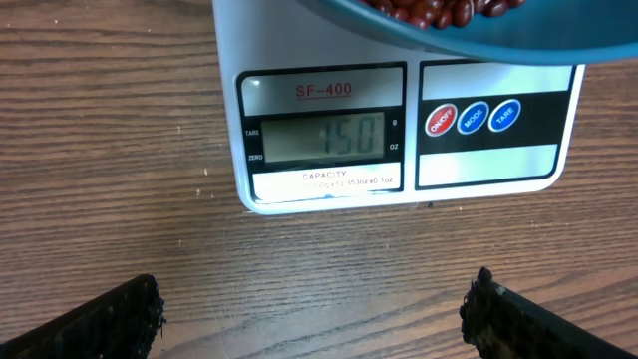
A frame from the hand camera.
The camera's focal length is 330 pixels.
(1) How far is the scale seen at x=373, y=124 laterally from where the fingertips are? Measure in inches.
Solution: Right by 0.9 inches.
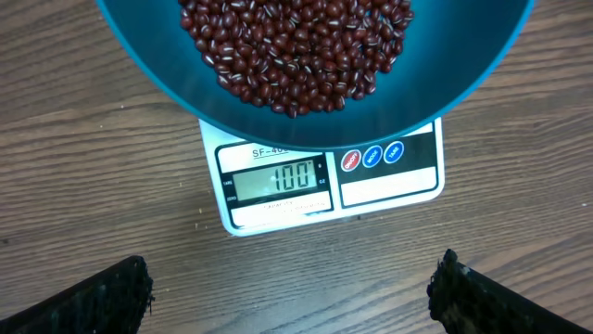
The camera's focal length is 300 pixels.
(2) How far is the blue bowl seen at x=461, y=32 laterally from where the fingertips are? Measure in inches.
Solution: Right by 2.9 inches.
